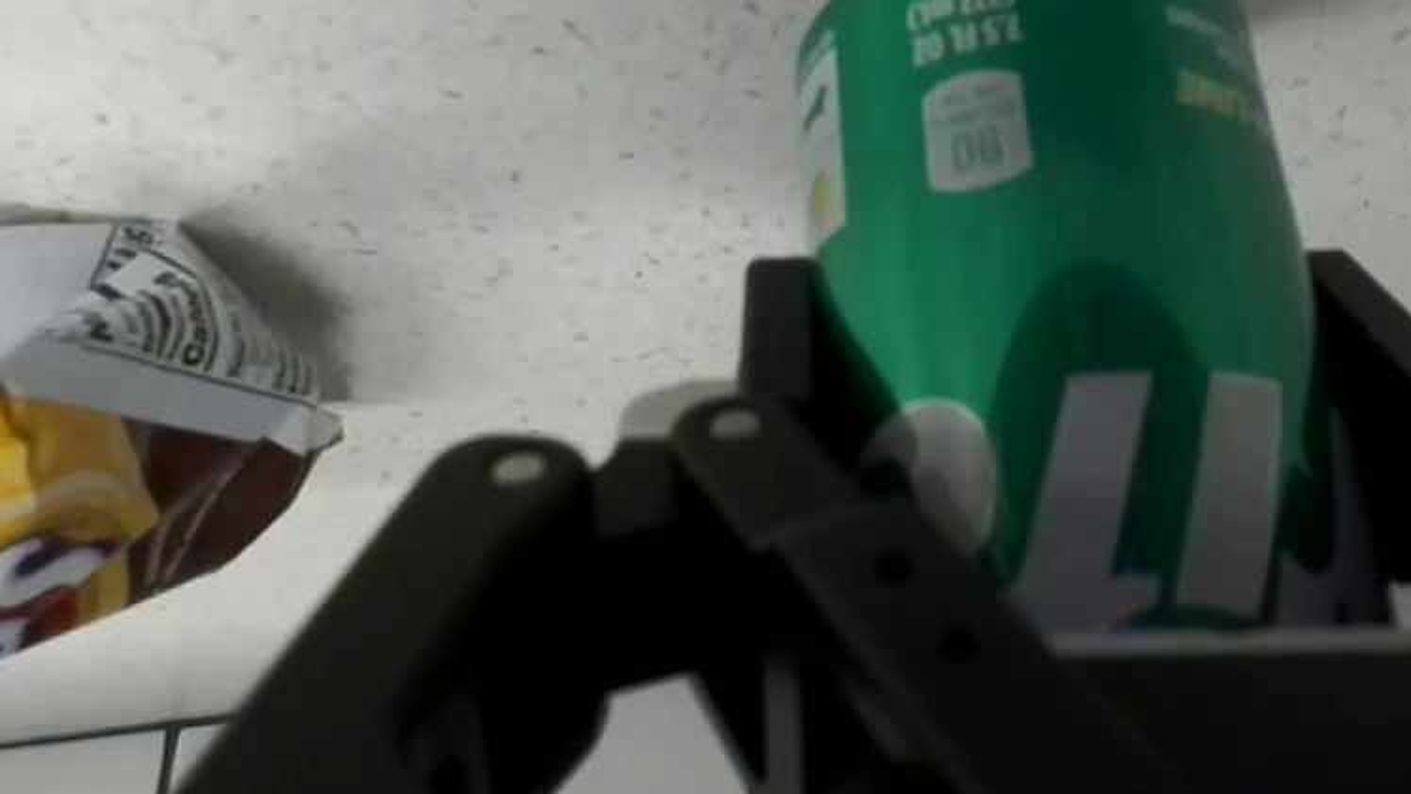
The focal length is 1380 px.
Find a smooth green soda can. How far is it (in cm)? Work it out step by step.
Location: (1068, 149)
Edges: (849, 342), (1297, 230)
Apparent size = sqrt((1297 - 849)^2 + (342 - 230)^2) = 462 px
Real size: about 4.8 cm
Distance = focal length * real size / apparent size = 1380 * 4.8 / 462 = 14.3 cm
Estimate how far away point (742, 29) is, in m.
0.23
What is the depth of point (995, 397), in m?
0.13
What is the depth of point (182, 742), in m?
0.48
